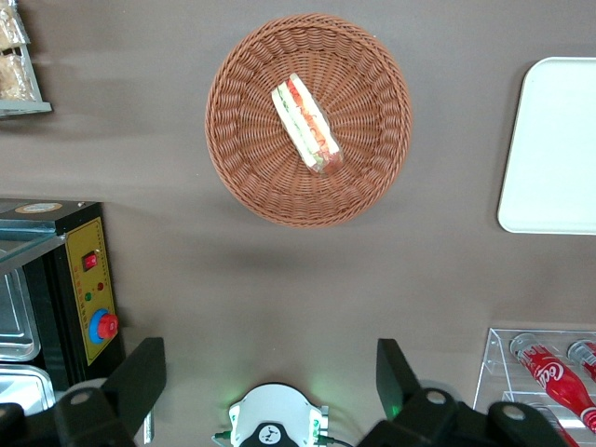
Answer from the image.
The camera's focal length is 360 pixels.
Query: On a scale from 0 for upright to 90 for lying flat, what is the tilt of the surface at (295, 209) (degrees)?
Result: 35
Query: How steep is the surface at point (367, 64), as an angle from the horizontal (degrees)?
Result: 62
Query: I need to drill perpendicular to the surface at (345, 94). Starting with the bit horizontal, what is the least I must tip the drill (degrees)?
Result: 86
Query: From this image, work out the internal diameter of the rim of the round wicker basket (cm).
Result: 27.5
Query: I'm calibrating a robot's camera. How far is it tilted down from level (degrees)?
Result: 73
